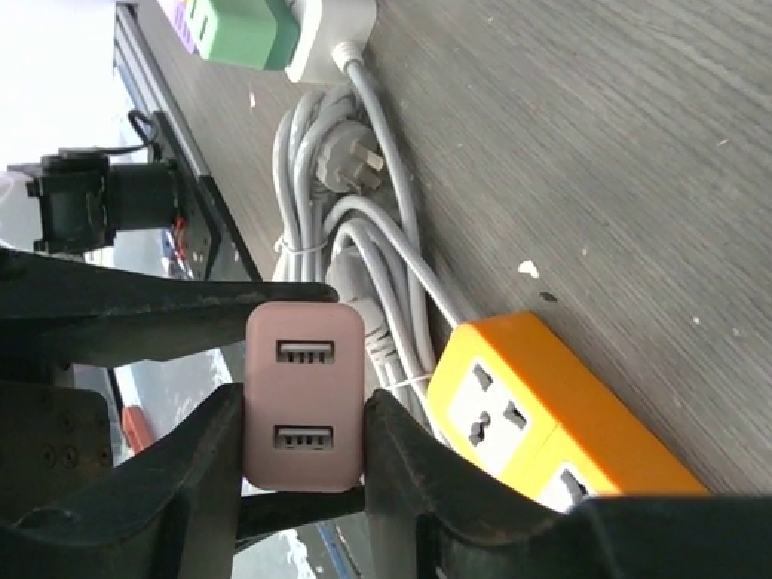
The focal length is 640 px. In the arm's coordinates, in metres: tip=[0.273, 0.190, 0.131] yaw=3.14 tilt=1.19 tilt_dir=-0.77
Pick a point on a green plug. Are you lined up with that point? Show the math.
Green plug: pixel (241, 24)
Spot straight below the gripper: (635, 344)
Gap right in the picture: about -0.170 m
Gap up in the picture: about 0.130 m
Picture right, in the arm's axes = (cos(yaw), sin(yaw)) = (cos(3.14), sin(3.14)) = (-1.000, 0.002)
Picture up, in the arm's axes = (-sin(yaw), cos(yaw)) = (-0.002, -1.000)
Move = gap right * picture right + gap up * picture up = -0.170 * (-1.000, 0.002) + 0.130 * (-0.002, -1.000) = (0.170, -0.130) m
Target = tip + move = (0.273, 0.190) + (0.170, -0.130) = (0.443, 0.060) m
Distance to move = sqrt(0.170^2 + (-0.130)^2) = 0.214 m
Lined up (within 0.02 m)? 0.214 >= 0.02, so no
